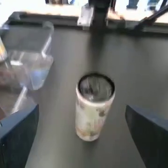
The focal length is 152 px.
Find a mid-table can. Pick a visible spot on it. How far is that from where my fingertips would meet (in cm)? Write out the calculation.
Where the fingertips would meet: pixel (83, 112), depth ≈ 11.0 cm
Mid-table can: pixel (95, 107), depth ≈ 21.1 cm
Forward = object depth - fingertip depth = 21.1 - 11.0 = 10.1 cm
Right of the fingertips ≈ 2.6 cm
Down from the fingertips ≈ 1.2 cm
Straight-line distance = √(forward² + right² + down²) = √(10.1² + 2.6² + 1.2²) = 10.5 cm
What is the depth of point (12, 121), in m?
0.076
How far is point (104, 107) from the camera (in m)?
0.212
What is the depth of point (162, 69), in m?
0.452
